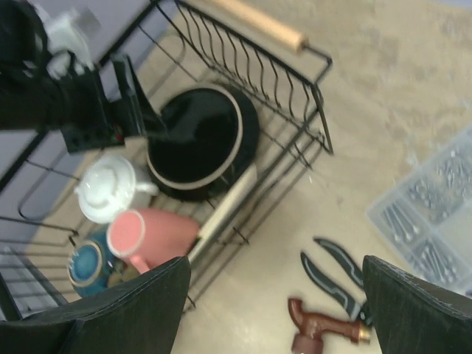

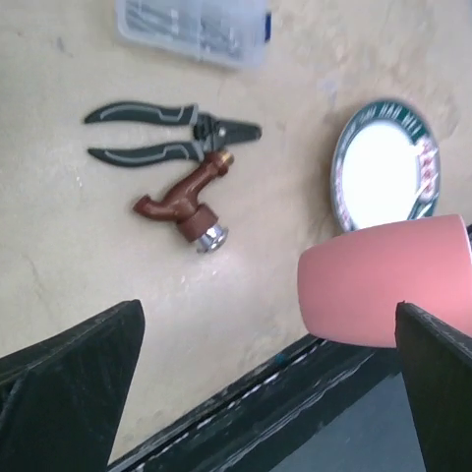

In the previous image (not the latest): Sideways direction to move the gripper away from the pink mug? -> right
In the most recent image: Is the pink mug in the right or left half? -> right
